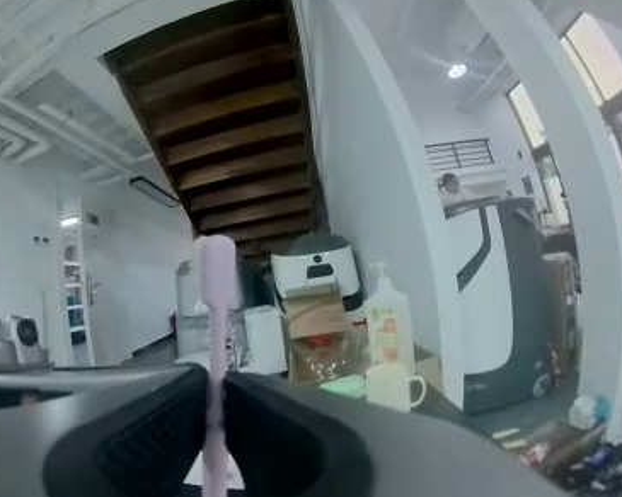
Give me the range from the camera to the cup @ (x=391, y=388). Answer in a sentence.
The z-distance from the camera to the cup @ (x=391, y=388) is 0.47 m.
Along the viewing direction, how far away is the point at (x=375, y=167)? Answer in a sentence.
Measured from the camera, the point at (x=375, y=167) is 1.26 m away.
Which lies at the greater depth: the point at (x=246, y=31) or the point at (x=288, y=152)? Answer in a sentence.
In terms of distance to the camera, between the point at (x=246, y=31) and the point at (x=288, y=152) the larger belongs to the point at (x=288, y=152).
